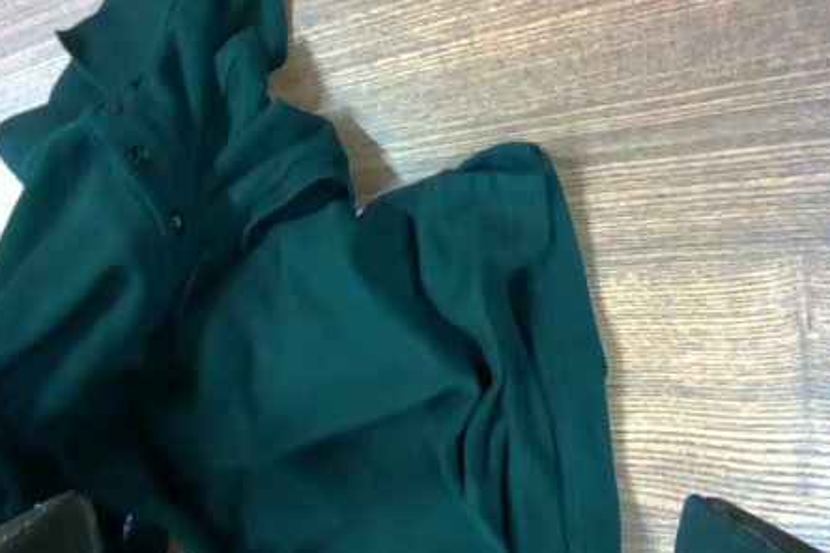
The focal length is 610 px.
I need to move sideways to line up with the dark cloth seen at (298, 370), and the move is 48 millimeters left.
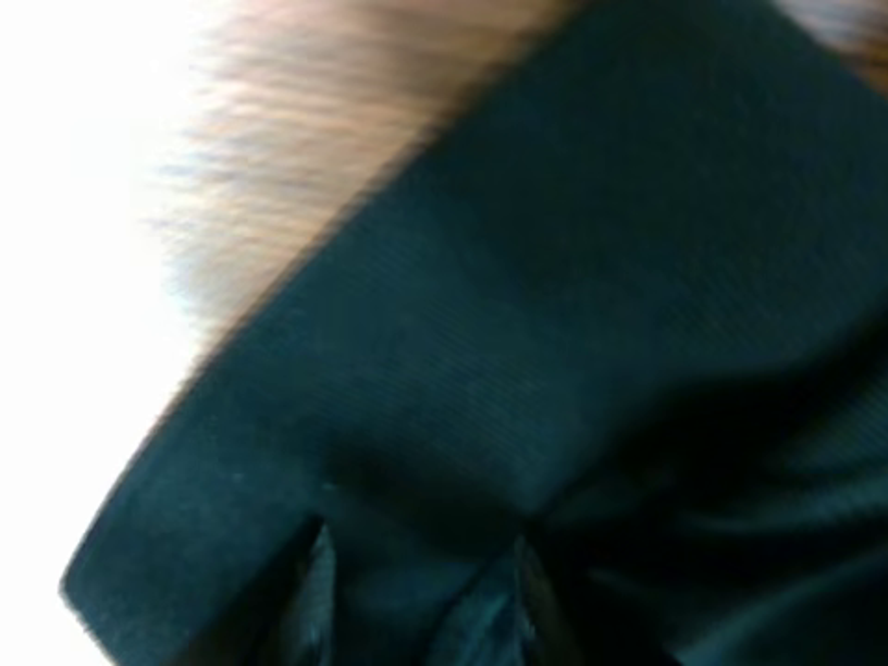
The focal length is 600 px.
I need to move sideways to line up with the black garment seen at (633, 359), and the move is 30 millimeters right.
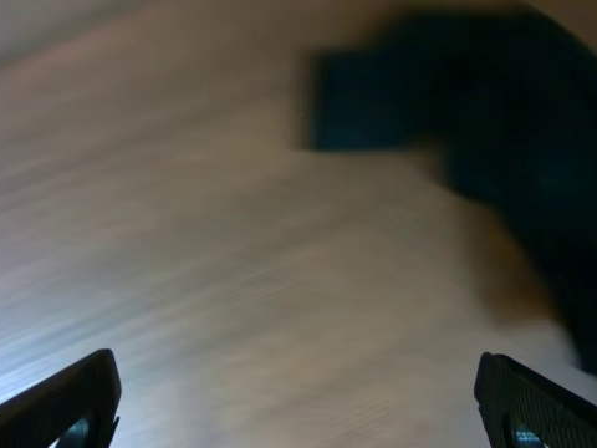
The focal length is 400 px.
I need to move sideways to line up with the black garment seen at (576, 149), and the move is 166 millimeters right.
